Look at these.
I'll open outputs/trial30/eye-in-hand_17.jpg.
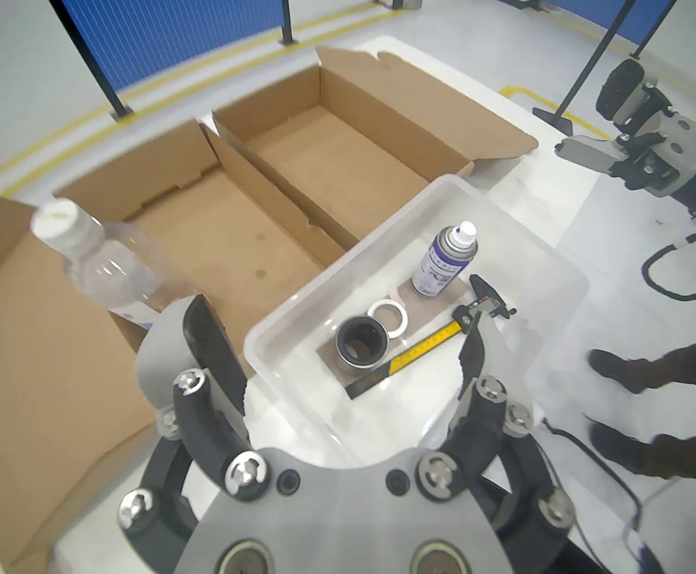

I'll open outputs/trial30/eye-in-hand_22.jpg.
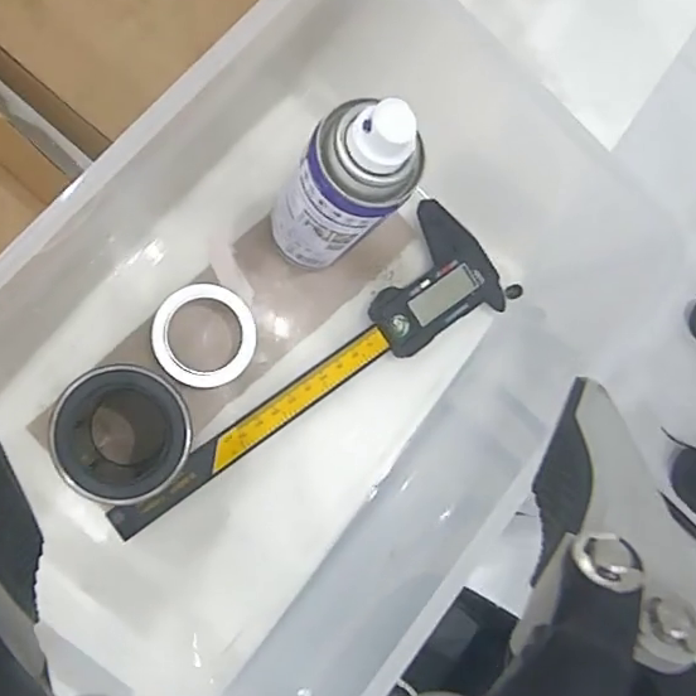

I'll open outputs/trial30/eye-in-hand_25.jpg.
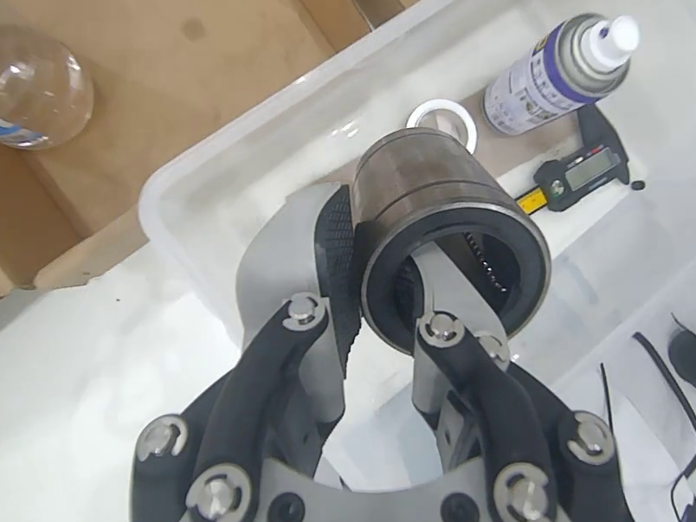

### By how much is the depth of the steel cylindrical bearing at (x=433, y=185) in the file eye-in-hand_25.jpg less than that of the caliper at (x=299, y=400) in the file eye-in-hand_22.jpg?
18.0 cm.

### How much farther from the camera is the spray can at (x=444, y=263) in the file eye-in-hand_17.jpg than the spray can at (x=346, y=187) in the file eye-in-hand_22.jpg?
4.6 cm.

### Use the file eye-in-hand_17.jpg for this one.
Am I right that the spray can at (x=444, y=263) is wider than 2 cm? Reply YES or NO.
YES.

